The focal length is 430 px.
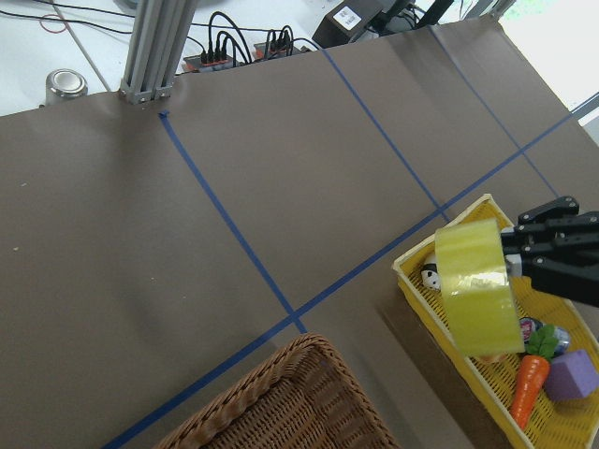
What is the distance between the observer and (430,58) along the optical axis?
106.5cm

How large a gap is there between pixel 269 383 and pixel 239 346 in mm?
59

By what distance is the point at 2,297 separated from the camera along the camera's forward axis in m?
0.44

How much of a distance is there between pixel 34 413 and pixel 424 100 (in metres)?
0.90

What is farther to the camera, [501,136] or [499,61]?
[499,61]

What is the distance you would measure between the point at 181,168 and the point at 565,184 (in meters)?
0.97

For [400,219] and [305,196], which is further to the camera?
[400,219]

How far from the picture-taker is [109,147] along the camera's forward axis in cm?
57.1

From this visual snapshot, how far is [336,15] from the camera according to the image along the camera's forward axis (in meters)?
1.03

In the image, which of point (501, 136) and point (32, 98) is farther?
point (501, 136)

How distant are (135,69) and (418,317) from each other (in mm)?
546

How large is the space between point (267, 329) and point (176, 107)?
35.4 centimetres

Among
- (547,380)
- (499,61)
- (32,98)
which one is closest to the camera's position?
(32,98)

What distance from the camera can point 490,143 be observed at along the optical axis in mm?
1020

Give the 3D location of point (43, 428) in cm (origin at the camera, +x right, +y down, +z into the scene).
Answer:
(-24.4, 19.3, 41.2)

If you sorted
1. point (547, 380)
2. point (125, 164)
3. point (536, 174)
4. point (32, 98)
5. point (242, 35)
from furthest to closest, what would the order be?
point (536, 174) > point (242, 35) > point (547, 380) > point (32, 98) > point (125, 164)

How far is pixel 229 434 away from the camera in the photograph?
1.558 feet

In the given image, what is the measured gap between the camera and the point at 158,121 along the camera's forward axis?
0.62m

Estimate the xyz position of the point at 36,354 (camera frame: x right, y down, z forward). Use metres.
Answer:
(-0.265, 0.130, 0.436)

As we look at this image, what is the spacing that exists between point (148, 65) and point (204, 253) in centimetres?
25.5

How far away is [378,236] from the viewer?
0.72 meters

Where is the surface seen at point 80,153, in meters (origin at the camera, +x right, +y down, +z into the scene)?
(-0.278, -0.092, 0.549)

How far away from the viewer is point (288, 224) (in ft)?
2.13
